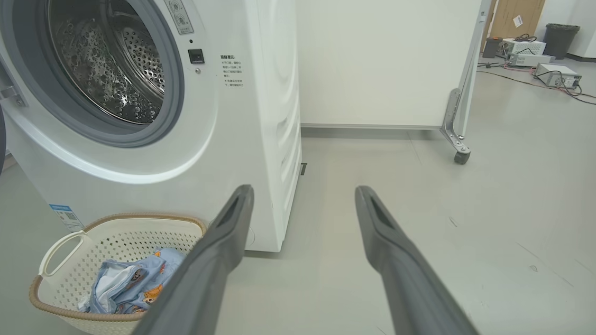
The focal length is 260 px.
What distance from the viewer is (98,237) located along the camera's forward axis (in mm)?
544

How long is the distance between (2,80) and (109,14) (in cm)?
36.5

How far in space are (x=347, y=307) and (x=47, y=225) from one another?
86.6cm

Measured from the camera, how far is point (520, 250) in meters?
0.609

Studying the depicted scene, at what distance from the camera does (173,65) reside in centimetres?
39.0

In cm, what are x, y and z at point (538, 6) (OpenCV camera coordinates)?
(214.5, -143.9, 223.2)

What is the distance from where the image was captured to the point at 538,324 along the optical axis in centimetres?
46.7

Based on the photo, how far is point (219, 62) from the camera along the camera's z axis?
1.215 ft

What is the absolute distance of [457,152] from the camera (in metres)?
0.921

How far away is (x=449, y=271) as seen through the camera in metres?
0.572

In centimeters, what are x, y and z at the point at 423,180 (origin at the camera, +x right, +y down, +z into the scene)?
(40.9, 4.4, 85.5)

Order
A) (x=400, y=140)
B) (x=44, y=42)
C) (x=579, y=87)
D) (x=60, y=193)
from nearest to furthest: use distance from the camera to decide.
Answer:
(x=44, y=42) → (x=60, y=193) → (x=400, y=140) → (x=579, y=87)

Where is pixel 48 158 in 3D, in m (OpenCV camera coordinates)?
(-0.516, -0.018, 0.510)

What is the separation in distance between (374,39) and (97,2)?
2.656ft

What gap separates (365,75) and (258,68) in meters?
0.667

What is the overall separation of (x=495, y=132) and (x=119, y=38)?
4.673ft

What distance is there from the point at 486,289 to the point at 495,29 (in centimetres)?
276.8

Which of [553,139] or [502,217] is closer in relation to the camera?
[502,217]

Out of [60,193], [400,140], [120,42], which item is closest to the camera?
[60,193]

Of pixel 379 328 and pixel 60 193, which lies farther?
pixel 60 193

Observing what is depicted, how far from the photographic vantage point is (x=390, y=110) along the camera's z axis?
39.69 inches

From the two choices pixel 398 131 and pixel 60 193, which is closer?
pixel 60 193

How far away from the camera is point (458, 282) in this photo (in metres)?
0.550
